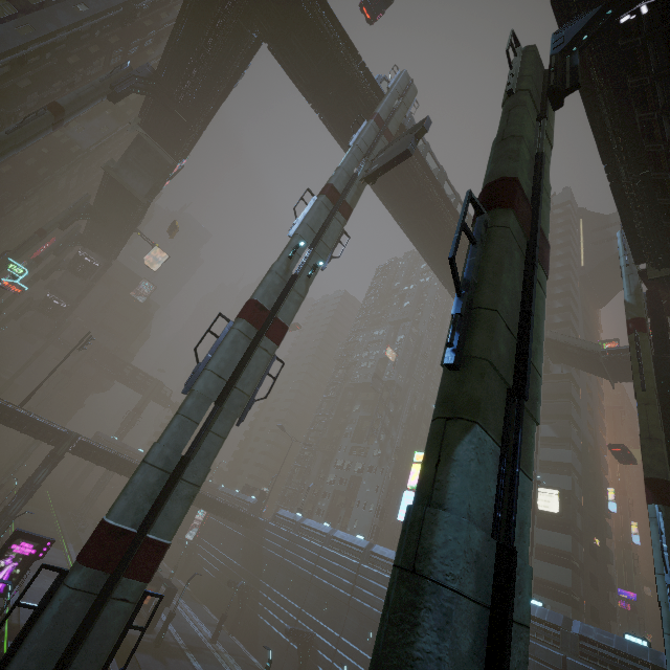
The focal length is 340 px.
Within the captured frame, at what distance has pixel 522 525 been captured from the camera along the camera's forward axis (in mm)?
4547

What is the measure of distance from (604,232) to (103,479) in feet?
340

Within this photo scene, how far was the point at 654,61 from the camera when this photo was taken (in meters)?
10.9

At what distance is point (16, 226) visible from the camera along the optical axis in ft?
180

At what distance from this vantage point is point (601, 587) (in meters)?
37.8

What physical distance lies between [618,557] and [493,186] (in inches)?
3152

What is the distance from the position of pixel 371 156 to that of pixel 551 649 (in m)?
34.5

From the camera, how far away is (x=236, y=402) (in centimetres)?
1305

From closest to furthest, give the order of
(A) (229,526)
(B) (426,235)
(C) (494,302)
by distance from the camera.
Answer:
(C) (494,302) < (B) (426,235) < (A) (229,526)

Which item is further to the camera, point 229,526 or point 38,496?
point 38,496

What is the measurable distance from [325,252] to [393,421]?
5053 centimetres

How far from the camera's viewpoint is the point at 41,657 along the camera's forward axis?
8469mm

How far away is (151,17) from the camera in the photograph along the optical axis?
133ft

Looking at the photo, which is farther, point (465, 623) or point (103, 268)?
point (103, 268)

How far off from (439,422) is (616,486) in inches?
3298

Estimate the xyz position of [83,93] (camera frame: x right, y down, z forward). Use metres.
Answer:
(-20.09, -19.26, 26.73)

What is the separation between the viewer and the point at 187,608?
4134 cm

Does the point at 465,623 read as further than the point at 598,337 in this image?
No

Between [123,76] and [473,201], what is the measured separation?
37.0 meters

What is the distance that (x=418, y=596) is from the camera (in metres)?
3.26

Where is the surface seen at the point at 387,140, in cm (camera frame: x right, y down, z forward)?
(376, -1379, 2380)

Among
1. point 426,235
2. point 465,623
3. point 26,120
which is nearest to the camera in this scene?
point 465,623

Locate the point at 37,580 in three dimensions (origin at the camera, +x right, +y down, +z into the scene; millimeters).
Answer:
(-30284, 24961, 34062)
